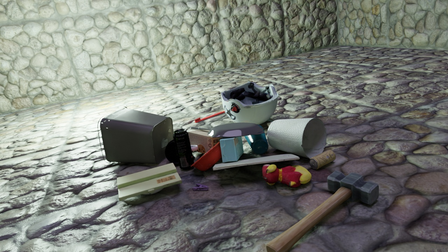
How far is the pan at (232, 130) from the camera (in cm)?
115.4
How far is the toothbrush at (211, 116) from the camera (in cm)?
165.7
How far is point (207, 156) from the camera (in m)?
1.044
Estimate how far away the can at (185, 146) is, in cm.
109.6
